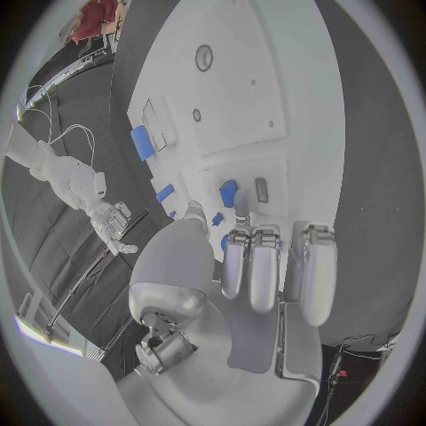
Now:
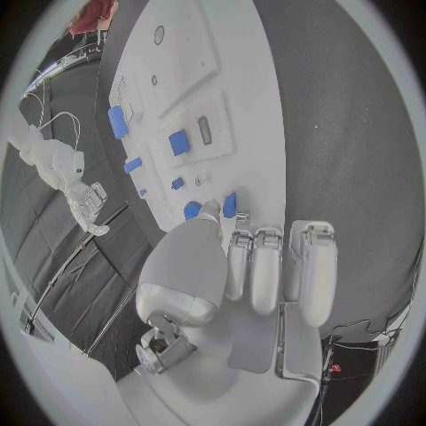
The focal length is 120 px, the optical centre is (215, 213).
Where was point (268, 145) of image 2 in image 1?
[318, 216]
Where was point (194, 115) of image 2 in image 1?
[251, 173]
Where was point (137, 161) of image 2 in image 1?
[168, 189]
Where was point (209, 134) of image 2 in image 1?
[265, 195]
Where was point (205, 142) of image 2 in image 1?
[259, 199]
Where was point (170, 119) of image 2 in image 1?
[216, 161]
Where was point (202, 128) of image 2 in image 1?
[259, 187]
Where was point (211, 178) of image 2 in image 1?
[258, 225]
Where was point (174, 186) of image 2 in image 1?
[215, 223]
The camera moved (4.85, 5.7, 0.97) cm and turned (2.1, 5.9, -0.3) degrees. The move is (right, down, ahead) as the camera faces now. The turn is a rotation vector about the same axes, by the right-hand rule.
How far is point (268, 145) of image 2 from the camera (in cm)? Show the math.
Match in image 1: (318, 216)
Lens distortion: too large to triangulate
Depth by eye ≈ 9.9 cm
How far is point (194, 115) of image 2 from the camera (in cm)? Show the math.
Match in image 1: (251, 173)
Lens distortion: too large to triangulate
Depth by eye ≈ 11.5 cm
